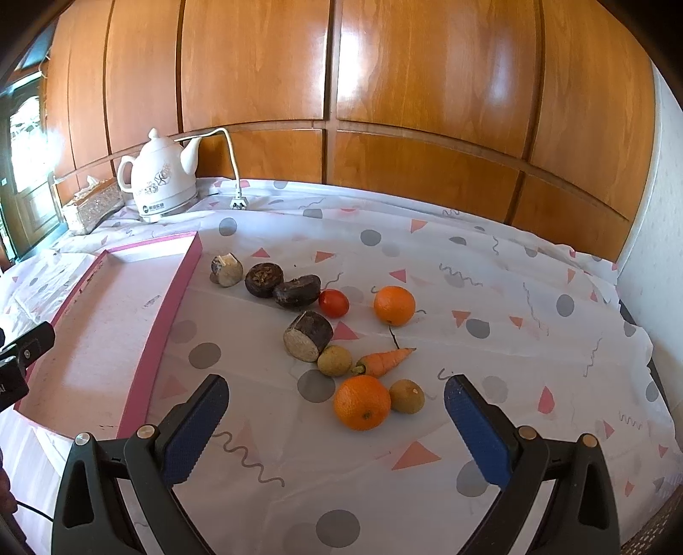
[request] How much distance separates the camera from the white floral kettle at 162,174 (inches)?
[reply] 15.6 inches
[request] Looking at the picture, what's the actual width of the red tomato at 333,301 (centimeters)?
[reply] 2.9 centimeters
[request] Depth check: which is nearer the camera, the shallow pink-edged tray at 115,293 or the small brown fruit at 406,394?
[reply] The small brown fruit
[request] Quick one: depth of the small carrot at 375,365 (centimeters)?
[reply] 20.4 centimeters
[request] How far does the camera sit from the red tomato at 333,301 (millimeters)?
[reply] 254 millimeters
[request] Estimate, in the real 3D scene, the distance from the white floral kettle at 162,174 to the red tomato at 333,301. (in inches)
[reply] 17.6 inches
